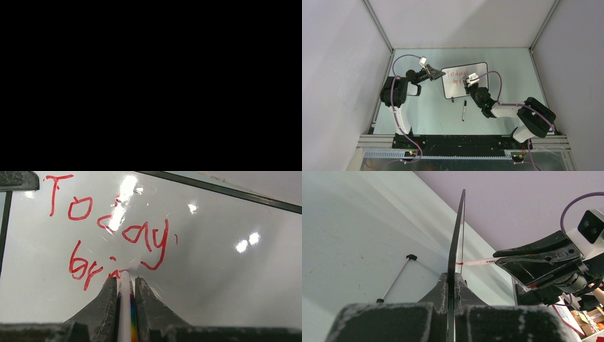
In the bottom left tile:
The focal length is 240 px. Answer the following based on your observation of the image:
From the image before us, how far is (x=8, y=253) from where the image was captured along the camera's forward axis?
0.692 ft

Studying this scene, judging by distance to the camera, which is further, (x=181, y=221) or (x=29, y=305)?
(x=29, y=305)

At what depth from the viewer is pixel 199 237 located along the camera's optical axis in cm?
19.8

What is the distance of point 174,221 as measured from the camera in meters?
0.198

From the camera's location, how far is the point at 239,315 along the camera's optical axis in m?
0.205

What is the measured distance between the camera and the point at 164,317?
8.5 cm

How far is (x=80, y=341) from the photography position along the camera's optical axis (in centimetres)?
4.1

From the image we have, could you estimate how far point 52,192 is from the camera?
200 mm

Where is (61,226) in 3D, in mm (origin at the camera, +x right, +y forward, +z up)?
(-80, 204, 27)

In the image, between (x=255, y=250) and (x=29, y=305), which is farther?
(x=29, y=305)

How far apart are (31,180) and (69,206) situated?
0.128 ft

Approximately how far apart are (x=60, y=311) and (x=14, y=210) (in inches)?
4.01

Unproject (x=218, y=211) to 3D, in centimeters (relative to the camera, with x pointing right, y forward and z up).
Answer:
(5.3, 19.5, 3.6)

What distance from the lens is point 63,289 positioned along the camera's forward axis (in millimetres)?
213

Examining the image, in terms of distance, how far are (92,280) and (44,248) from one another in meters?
0.053

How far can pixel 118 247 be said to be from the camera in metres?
0.204

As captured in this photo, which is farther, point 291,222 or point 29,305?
point 29,305

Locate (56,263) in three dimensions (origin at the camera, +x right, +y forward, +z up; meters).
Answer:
(-0.086, 0.210, -0.007)

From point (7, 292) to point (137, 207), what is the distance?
15.0cm

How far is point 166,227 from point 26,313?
15.6 cm

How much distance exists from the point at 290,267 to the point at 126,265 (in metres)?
0.131
